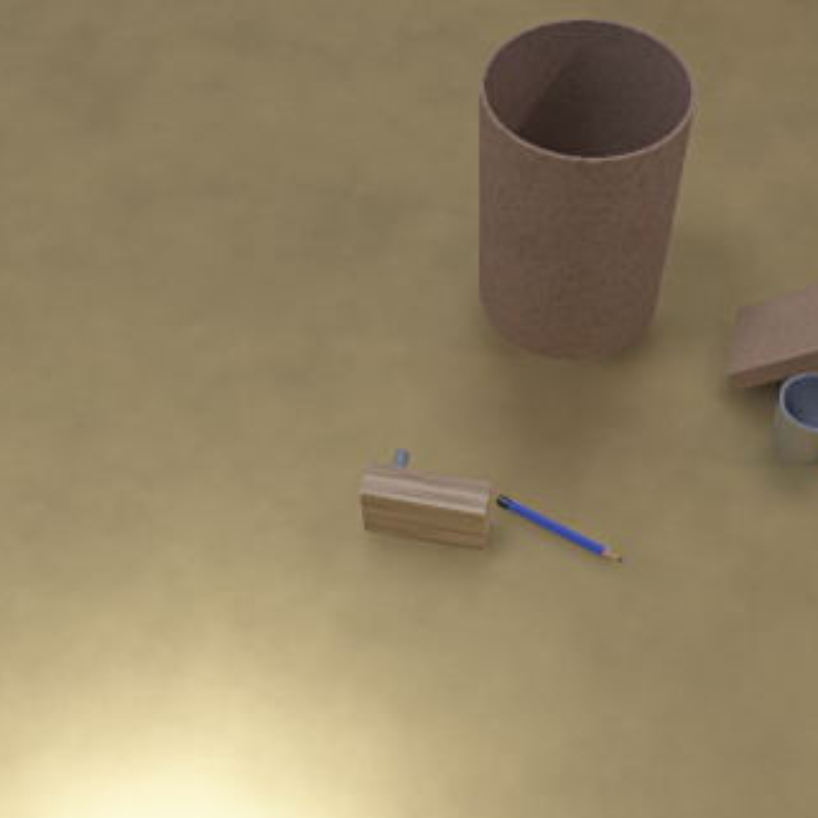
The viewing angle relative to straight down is 36°.
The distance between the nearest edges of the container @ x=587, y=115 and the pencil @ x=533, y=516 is 12 centimetres.
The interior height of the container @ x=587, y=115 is 17 centimetres.
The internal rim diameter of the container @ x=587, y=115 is 12 centimetres.
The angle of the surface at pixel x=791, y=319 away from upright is 50°.
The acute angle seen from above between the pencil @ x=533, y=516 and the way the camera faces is 54°.
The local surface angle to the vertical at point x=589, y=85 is 0°.
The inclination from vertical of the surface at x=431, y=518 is 1°.
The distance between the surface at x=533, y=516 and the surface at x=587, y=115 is 27 centimetres.
